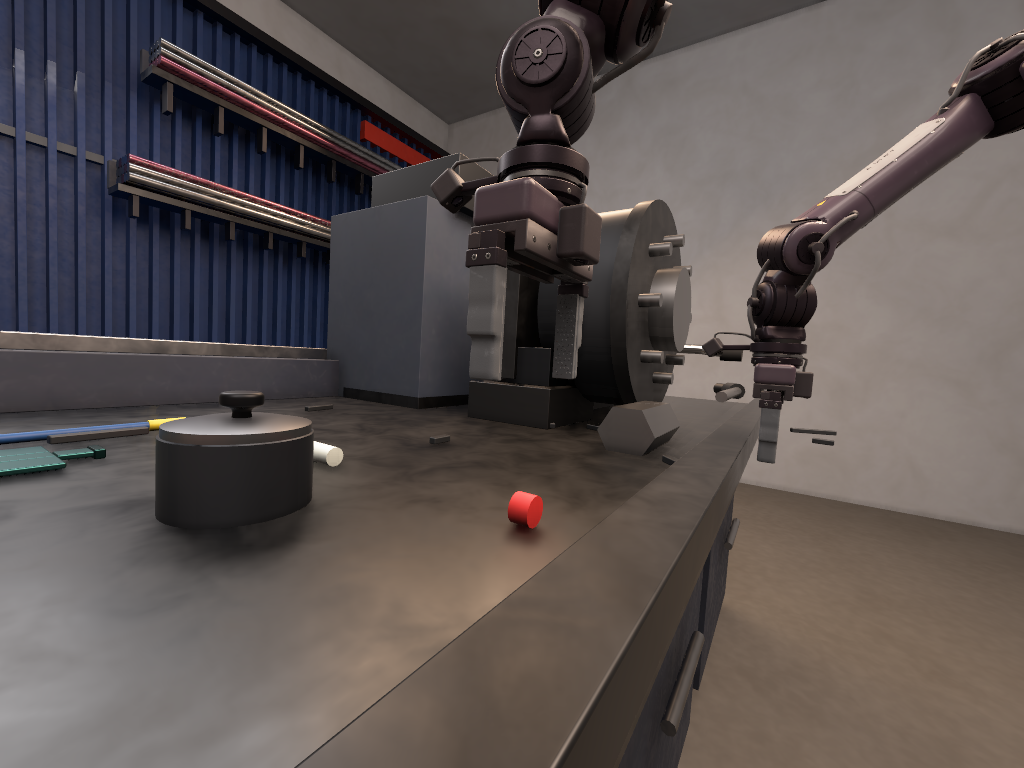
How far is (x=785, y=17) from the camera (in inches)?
139.15

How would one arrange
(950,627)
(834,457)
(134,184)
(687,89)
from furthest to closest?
(687,89), (834,457), (134,184), (950,627)

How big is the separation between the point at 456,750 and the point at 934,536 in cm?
392.3

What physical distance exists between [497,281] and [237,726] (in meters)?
0.237

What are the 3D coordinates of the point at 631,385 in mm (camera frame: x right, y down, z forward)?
(232, 3, 818)

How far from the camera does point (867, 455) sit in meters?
3.303

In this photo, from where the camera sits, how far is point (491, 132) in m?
5.180

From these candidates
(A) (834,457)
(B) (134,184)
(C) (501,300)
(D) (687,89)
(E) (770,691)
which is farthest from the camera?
(D) (687,89)

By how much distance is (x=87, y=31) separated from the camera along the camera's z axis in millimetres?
2567

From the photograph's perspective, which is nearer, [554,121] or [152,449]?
[554,121]

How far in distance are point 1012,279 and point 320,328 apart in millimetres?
5346

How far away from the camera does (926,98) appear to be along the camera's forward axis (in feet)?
10.109

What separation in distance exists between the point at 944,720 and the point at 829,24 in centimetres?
459.6

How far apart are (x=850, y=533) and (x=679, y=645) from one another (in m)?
2.673

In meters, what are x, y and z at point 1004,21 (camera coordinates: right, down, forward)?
(3.346, -2.463, 2.866)

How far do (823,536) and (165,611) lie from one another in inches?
130.72

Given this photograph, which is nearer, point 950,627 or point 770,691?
point 770,691

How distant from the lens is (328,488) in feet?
1.330

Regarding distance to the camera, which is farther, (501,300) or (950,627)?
(950,627)

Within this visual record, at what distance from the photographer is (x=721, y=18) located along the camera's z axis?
3.617m

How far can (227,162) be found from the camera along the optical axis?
10.648 ft

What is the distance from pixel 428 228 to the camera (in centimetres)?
98.7

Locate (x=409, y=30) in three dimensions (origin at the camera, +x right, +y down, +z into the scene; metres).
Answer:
(-0.962, -3.317, 3.958)
